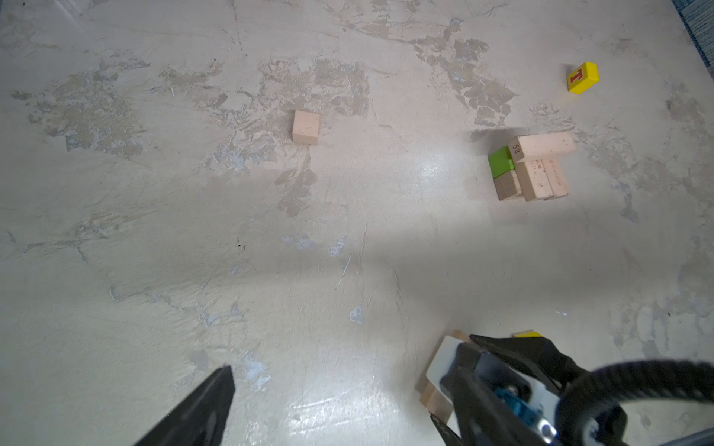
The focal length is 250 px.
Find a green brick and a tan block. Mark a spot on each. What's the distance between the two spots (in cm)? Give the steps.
Green brick: pixel (499, 158), depth ~ 32.3 cm
Tan block: pixel (306, 124), depth ~ 29.0 cm
Offset in the image plane ~ 24.7 cm
Depth offset = 32.3 - 29.0 = 3.3 cm
Straight-line distance = sqrt(offset in the image plane**2 + depth offset**2) = sqrt(24.7**2 + 3.3**2) = 24.9 cm
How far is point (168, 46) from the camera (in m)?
0.310
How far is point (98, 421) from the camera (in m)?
0.213
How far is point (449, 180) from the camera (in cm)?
32.4
